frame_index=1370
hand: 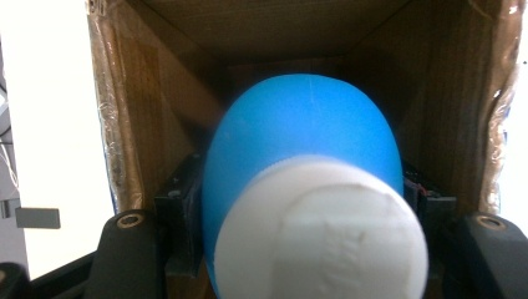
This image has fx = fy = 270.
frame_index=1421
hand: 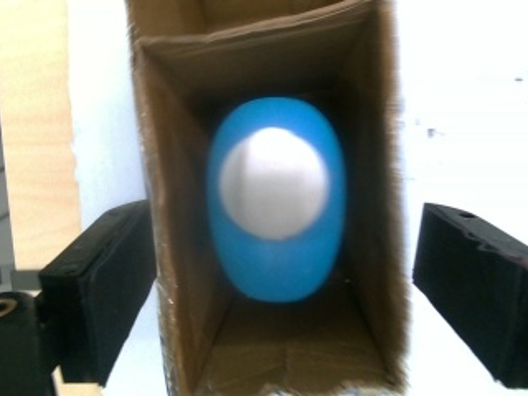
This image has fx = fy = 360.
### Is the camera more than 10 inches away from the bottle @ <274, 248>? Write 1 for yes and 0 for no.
0

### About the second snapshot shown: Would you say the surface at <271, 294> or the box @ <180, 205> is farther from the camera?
The box @ <180, 205>.

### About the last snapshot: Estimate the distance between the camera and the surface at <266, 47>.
Approx. 6.0 inches.

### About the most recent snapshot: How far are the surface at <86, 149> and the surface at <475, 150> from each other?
Approx. 12.9 inches.

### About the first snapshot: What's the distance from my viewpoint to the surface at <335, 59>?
Approx. 7.9 inches.

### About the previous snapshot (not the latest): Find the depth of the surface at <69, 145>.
Approx. 10.2 inches.

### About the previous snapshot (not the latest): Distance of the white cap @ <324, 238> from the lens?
Approx. 1.9 inches.

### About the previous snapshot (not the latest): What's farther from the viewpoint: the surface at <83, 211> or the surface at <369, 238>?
The surface at <83, 211>.

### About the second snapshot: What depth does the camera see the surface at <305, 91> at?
Approx. 10.4 inches.

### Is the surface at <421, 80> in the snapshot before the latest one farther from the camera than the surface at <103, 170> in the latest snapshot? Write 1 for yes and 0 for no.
0

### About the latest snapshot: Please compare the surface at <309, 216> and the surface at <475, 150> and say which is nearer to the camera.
The surface at <309, 216>.

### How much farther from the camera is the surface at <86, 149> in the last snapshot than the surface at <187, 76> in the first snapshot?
8.1 inches.

